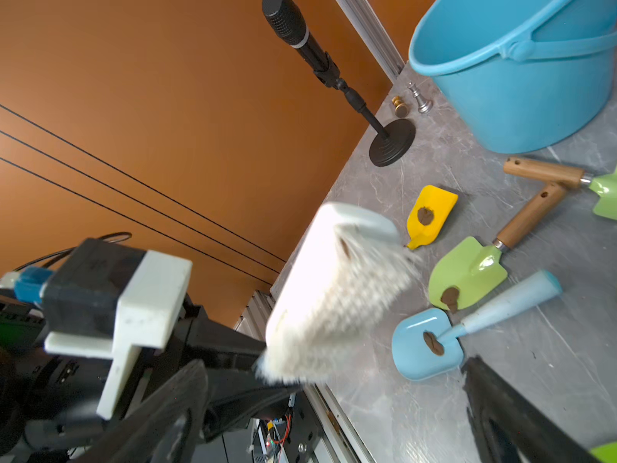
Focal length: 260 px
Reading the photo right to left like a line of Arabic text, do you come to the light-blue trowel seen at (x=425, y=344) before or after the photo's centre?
before

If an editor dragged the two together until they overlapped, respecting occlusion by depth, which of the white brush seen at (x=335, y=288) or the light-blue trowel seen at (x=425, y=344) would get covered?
the light-blue trowel

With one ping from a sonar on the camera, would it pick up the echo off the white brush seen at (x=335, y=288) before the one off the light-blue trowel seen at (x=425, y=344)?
yes

